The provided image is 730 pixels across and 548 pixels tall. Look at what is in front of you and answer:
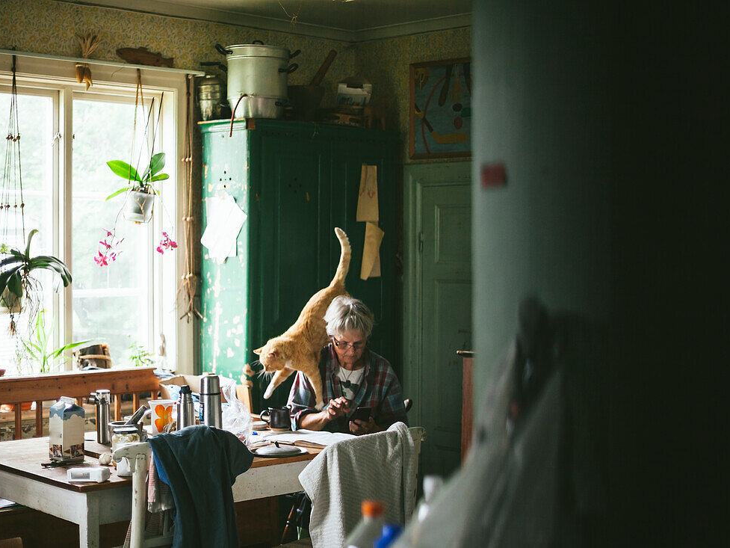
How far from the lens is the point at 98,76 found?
4.15 m

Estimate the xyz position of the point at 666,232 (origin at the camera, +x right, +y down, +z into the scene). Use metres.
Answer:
(0.14, -0.02, 0.37)

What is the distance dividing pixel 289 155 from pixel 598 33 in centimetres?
396

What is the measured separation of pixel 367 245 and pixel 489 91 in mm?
4167

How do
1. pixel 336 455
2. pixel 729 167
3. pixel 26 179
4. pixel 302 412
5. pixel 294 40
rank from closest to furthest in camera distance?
pixel 729 167 < pixel 336 455 < pixel 302 412 < pixel 26 179 < pixel 294 40

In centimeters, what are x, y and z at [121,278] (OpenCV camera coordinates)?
(-133, 2, 439)

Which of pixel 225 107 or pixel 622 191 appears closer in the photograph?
pixel 622 191

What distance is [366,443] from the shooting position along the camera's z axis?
2.50 meters

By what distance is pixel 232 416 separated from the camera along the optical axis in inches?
118

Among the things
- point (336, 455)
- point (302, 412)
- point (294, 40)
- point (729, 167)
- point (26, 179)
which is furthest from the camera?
point (294, 40)

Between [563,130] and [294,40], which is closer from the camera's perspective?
[563,130]

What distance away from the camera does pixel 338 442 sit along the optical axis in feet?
7.94

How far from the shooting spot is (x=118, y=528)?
358 cm

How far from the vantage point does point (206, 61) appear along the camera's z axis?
4.47 m

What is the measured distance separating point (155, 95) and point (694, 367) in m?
4.36

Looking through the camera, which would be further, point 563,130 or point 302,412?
point 302,412

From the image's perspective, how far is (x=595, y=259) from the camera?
1.28ft

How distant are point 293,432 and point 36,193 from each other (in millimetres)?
1930

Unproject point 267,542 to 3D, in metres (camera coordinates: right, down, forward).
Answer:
(-0.48, 1.32, 3.94)

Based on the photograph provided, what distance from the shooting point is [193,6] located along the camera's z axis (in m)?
4.37

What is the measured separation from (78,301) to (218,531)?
2196 millimetres

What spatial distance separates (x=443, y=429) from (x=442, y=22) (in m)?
2.34

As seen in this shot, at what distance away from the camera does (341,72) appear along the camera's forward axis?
501cm
